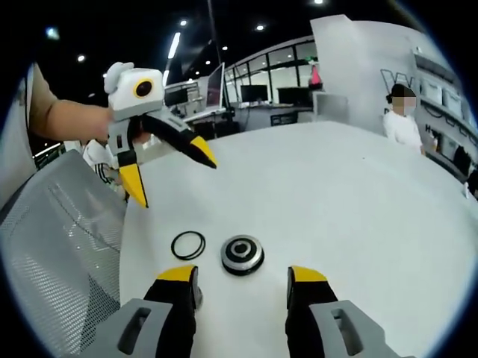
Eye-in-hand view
Measure the width of the wheel near x=243, y=253 from the image.
1) 2.8 centimeters
2) 4.3 centimeters
3) 6.7 centimeters
4) 1.8 centimeters
2
